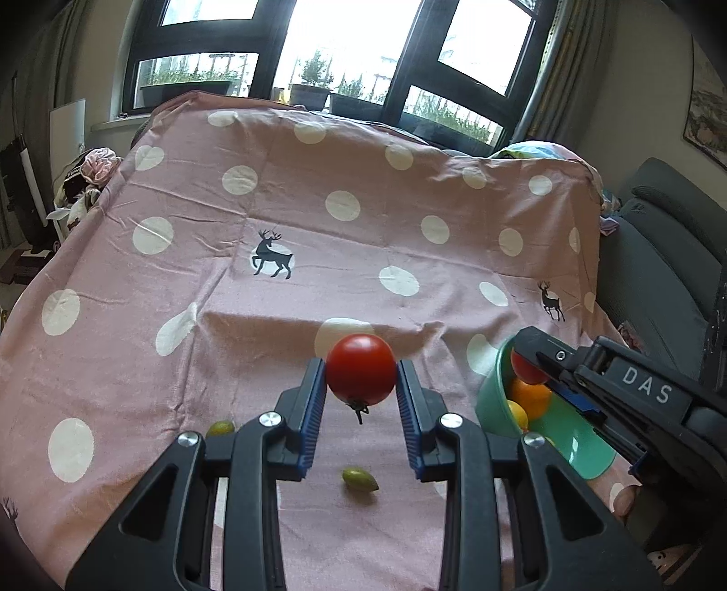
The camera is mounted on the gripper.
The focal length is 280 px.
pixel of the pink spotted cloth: (253, 203)
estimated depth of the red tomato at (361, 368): 11 cm.
